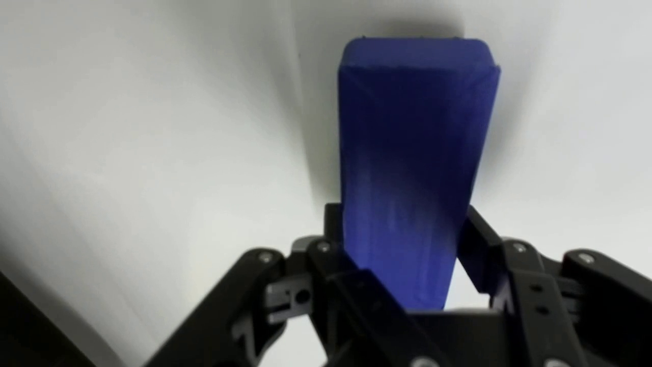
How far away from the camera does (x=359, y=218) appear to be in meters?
0.157

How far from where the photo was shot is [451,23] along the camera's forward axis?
0.450ft

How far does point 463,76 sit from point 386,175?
0.044m

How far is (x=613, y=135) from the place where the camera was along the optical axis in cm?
14.1

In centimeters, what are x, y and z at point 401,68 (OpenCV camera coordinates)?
(2.4, -3.8, 12.2)

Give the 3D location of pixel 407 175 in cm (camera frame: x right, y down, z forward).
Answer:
(3.0, -0.4, 14.3)

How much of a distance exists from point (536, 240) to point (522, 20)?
0.348 ft

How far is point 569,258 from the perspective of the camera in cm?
11.7

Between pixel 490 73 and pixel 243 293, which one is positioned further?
pixel 490 73

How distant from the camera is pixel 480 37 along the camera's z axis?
0.447 feet

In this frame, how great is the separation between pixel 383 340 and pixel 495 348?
2.8cm

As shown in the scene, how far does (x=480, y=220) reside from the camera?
0.145 metres

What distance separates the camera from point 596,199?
0.162 m

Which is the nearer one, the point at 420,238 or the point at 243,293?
the point at 243,293

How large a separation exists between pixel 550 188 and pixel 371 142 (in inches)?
3.42

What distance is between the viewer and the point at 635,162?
0.478ft

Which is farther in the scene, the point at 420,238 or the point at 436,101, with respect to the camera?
the point at 420,238

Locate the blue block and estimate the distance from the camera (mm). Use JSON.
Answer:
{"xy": [413, 168], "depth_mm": 141}
